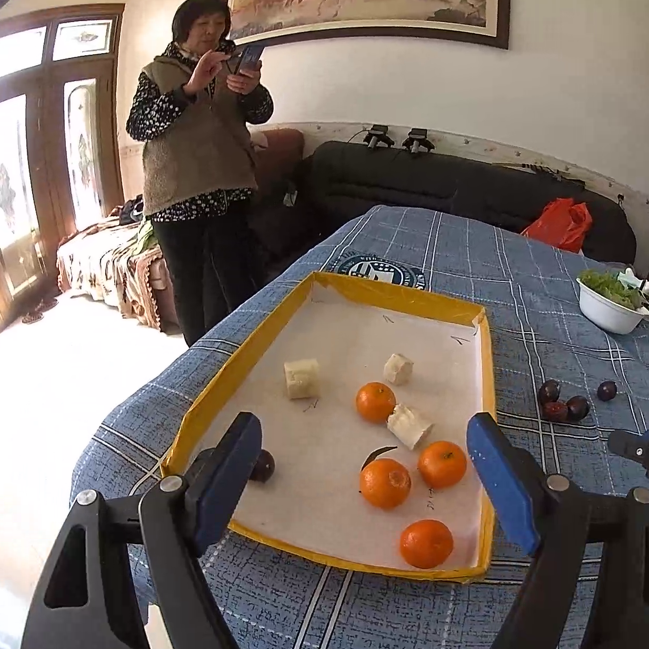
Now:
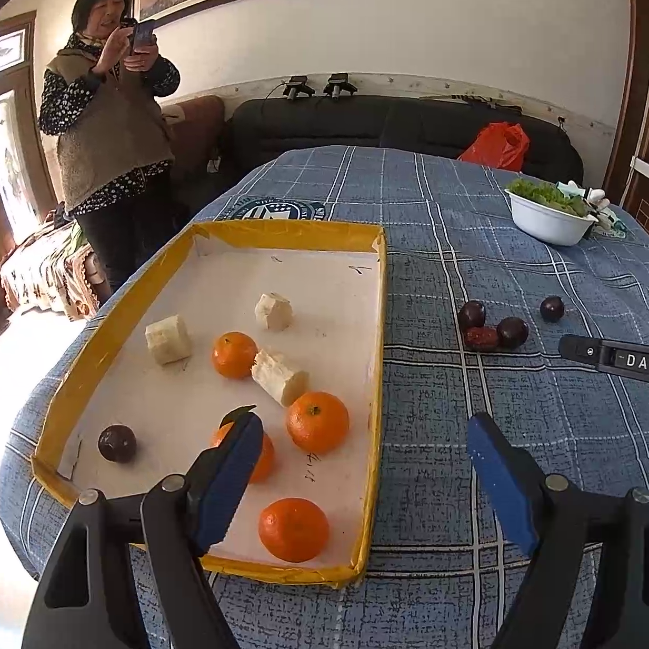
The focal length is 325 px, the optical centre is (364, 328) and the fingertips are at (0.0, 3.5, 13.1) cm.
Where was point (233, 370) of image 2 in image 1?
[375, 415]
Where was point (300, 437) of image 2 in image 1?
[431, 475]
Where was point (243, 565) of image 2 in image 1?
[383, 568]
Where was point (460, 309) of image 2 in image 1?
[540, 386]
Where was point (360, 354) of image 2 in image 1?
[467, 413]
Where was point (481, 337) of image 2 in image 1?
[555, 410]
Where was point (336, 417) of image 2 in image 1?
[462, 462]
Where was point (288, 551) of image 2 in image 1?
[427, 558]
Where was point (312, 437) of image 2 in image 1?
[442, 476]
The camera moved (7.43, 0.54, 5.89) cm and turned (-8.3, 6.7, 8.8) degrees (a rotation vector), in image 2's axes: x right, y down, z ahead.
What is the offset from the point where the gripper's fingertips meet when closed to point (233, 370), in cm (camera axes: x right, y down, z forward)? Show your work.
In image 1: (375, 415)
Lens distortion: too large to triangulate
Depth ≈ 21.5 cm
Right of the camera ≈ -9.3 cm
Down from the camera ≈ 2.9 cm
From the fingertips = (right, down, depth) - fingertips = (-9.3, 2.9, 21.5) - (0.0, 3.5, 13.1) = (-9.3, -0.6, 8.4) cm
Would closing now pinch that exact spot? no
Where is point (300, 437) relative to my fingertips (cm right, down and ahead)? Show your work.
In image 1: (431, 475)
Lens distortion: too large to triangulate
Depth ≈ 17.7 cm
Right of the camera ≈ -3.7 cm
Down from the camera ≈ 6.3 cm
From the fingertips = (right, down, depth) - fingertips = (-3.7, 6.3, 17.7) - (0.0, 3.5, 13.1) = (-3.7, 2.8, 4.6) cm
Would closing now pinch that exact spot? no
